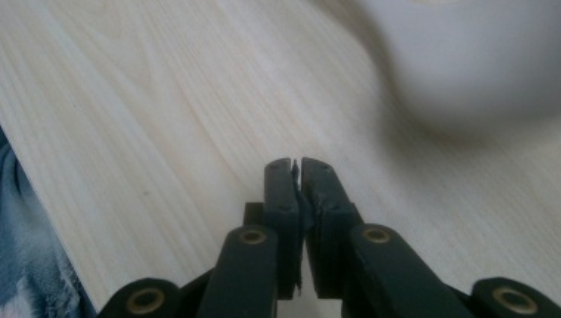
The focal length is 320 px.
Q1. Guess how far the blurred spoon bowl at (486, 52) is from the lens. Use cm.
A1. 16.0 centimeters

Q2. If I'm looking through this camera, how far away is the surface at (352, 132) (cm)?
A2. 15.9 centimeters

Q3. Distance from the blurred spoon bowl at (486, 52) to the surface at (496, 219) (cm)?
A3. 8.0 centimeters

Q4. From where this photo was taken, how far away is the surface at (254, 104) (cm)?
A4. 16.1 centimeters

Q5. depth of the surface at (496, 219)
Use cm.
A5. 15.2 centimeters

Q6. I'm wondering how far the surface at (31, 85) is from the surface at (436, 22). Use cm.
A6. 21.0 centimeters

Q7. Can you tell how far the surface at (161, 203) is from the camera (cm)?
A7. 15.0 centimeters

